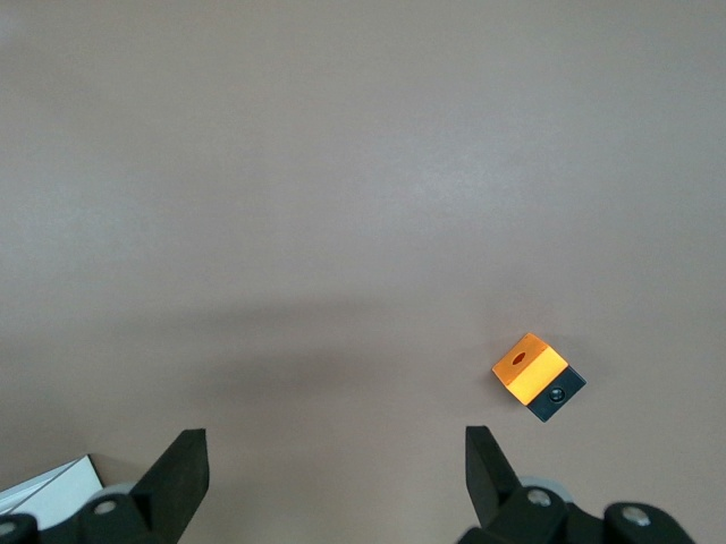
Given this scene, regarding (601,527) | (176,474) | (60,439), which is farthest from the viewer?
(60,439)

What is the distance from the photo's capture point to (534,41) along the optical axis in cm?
54.5

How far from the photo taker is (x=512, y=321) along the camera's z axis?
0.586 m

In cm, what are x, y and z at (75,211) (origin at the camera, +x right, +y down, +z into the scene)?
(-39.7, -8.5, 59.4)

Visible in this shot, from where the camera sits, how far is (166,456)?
0.446 ft

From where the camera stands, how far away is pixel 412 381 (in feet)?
1.972

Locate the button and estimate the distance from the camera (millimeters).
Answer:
(555,398), 519 millimeters

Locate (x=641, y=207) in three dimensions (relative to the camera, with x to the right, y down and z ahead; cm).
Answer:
(35.6, -8.5, 56.2)

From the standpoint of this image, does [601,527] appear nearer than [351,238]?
Yes

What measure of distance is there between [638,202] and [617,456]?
347mm

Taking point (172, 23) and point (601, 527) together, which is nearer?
point (601, 527)

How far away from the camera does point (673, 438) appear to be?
23.39 inches

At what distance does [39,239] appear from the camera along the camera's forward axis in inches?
23.62

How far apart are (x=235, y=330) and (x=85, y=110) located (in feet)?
1.162

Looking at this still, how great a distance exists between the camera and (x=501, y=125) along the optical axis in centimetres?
55.8

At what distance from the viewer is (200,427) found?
620 mm

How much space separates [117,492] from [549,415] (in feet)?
1.670

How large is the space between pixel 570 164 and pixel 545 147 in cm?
3.9
